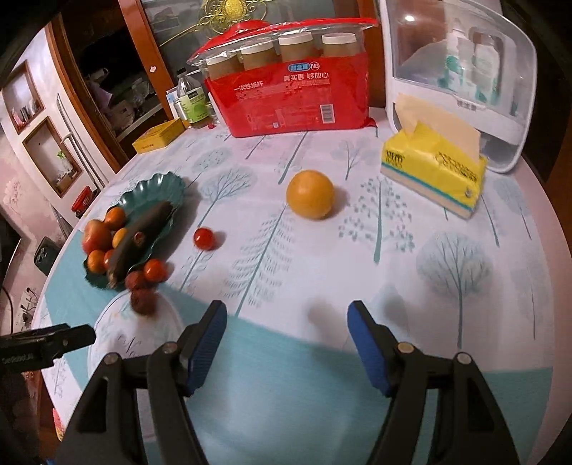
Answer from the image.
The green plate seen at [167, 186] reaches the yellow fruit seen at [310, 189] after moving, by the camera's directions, 24 centimetres to the right, 5 centimetres down and 12 centimetres back.
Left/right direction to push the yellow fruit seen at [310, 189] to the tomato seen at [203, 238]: left.
